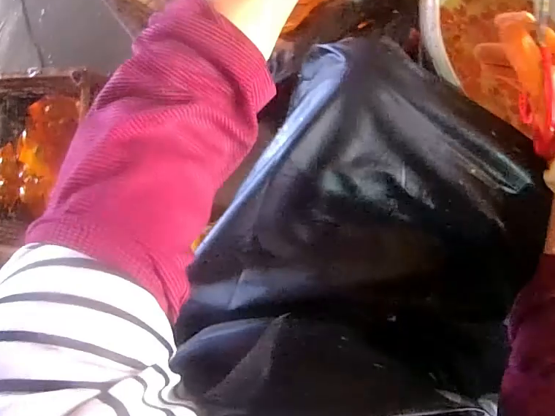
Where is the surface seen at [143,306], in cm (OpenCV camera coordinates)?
(-5.9, 4.4, 18.7)

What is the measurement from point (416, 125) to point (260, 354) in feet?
0.737

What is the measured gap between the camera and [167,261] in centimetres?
21.4

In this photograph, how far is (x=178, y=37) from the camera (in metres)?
0.261

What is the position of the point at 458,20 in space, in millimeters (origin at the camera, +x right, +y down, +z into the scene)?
(288, -297, 632)

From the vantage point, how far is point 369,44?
34.9 centimetres

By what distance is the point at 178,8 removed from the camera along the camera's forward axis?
0.867 ft

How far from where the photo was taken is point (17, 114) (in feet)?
2.898

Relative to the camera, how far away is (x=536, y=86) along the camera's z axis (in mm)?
318

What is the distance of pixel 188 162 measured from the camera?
247 mm

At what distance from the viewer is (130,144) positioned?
0.726 ft

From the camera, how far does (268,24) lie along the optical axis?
0.302 m

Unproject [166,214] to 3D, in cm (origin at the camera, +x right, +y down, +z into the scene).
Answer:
(-5.5, 0.4, 22.1)
